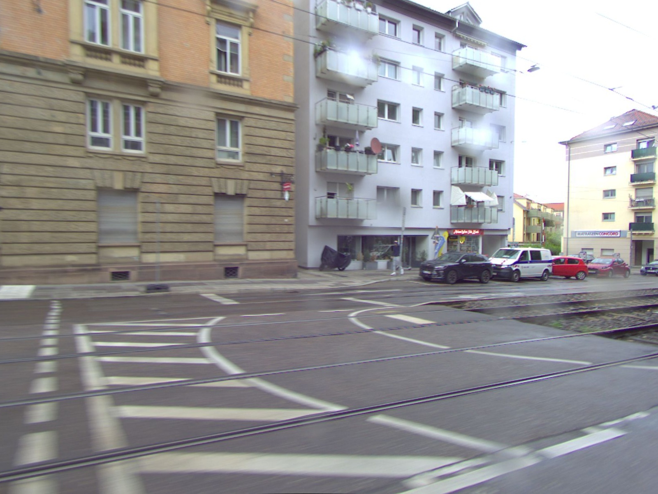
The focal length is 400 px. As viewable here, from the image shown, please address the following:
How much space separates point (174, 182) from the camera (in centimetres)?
1636

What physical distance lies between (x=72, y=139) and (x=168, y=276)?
234 inches

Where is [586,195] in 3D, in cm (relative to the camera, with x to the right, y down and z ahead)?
(3332, -637, 5421)

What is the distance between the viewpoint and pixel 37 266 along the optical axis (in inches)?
544

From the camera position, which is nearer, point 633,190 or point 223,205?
point 223,205

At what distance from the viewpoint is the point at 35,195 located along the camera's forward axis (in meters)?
13.8

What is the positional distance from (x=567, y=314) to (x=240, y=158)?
534 inches

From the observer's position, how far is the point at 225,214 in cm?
1789

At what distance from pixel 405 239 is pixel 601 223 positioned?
33.6 m

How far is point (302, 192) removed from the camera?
2444 centimetres

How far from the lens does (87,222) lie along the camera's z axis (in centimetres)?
1470

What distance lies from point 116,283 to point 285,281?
20.7 ft

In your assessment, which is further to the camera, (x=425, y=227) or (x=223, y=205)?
(x=425, y=227)

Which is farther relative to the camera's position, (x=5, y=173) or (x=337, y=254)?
(x=337, y=254)

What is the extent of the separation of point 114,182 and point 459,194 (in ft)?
74.2

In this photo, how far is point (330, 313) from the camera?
9.32 metres

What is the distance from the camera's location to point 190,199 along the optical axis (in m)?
16.7

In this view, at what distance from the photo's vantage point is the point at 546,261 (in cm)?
2618

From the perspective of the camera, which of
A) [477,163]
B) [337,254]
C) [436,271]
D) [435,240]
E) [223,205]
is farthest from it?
[477,163]

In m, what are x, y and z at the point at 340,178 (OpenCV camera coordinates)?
(0.70, -4.10, 25.13)

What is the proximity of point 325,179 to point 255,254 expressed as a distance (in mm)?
8288

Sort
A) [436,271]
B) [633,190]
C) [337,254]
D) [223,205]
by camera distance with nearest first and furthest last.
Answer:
1. [223,205]
2. [436,271]
3. [337,254]
4. [633,190]

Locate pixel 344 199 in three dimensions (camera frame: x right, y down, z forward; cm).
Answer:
(88, -264, 2376)
